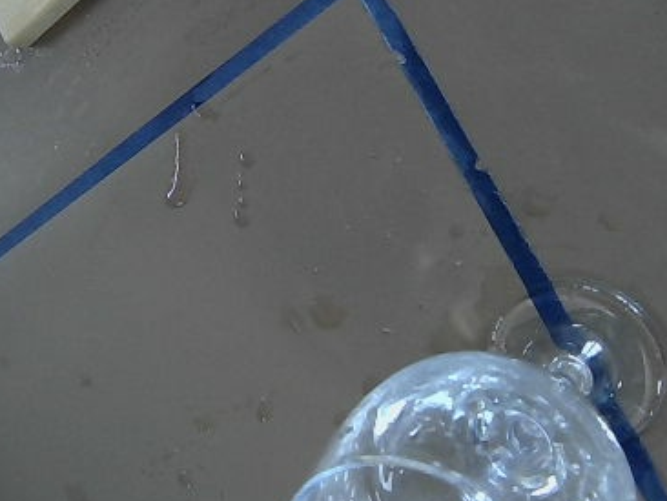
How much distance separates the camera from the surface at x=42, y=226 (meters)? 0.479 m.
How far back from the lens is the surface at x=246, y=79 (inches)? 16.0 in.
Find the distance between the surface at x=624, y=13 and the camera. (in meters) 0.333 m.
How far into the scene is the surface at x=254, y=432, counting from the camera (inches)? 17.0 in.
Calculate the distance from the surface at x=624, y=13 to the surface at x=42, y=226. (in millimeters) 326 mm.
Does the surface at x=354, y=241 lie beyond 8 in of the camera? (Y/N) Y.
